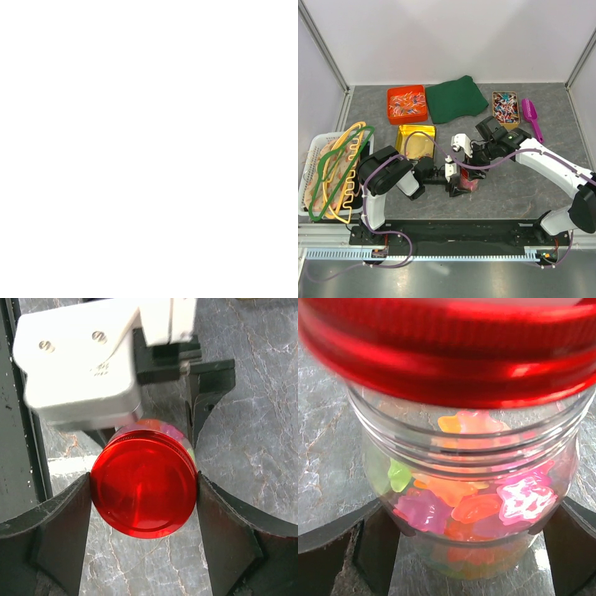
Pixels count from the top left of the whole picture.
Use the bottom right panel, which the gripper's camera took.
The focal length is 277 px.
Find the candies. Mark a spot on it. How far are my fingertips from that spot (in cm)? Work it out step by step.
Where the fingertips would meet: pixel (473, 492), depth ≈ 14.9 cm
Candies: pixel (479, 499), depth ≈ 7.3 cm
Forward = object depth - fingertip depth = 7.3 - 14.9 = -7.6 cm
Right of the fingertips ≈ 0.2 cm
Down from the fingertips ≈ -0.8 cm
Total distance = √(forward² + right² + down²) = √((-7.6)² + 0.2² + (-0.8)²) = 7.6 cm
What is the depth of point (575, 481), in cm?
18.7
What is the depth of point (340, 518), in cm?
9.8
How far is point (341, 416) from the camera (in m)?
0.215
